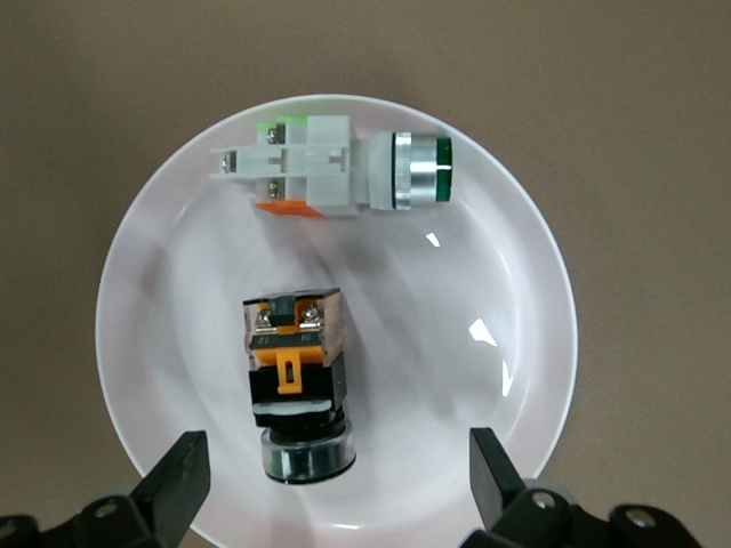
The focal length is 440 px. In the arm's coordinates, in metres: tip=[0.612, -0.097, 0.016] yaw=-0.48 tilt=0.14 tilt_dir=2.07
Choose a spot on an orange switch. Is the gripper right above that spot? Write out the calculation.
Orange switch: at (294, 376)
Going straight down, the gripper lands at: (339, 436)
Offset right in the picture ≈ -0.013 m
Offset up in the picture ≈ 0.026 m
Picture right, in the arm's axes = (cos(yaw), sin(yaw)) = (cos(-0.48), sin(-0.48)) = (0.887, -0.462)
Picture up, in the arm's axes = (-sin(yaw), cos(yaw)) = (0.462, 0.887)
Move = offset right × picture right + offset up × picture up = -0.013 × (0.887, -0.462) + 0.026 × (0.462, 0.887) = (0.000, 0.029) m
Target = tip + move = (0.612, -0.097) + (0.000, 0.029) = (0.612, -0.068) m
Length of the move = √(0.000² + 0.029²) = 0.029 m
Lined up (within 0.02 m)? 0.029 ≥ 0.02, so no
